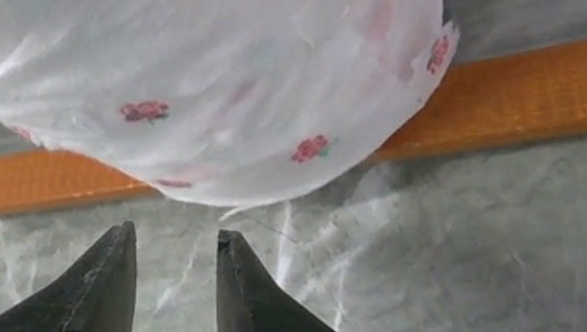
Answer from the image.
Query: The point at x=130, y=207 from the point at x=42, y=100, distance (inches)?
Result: 5.1 inches
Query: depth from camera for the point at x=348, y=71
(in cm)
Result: 14.7 centimeters
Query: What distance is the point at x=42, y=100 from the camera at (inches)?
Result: 4.5 inches
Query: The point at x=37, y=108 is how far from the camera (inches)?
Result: 4.6 inches
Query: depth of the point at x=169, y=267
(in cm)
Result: 22.9 centimeters
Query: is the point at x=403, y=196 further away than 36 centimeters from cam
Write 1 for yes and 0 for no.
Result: 0
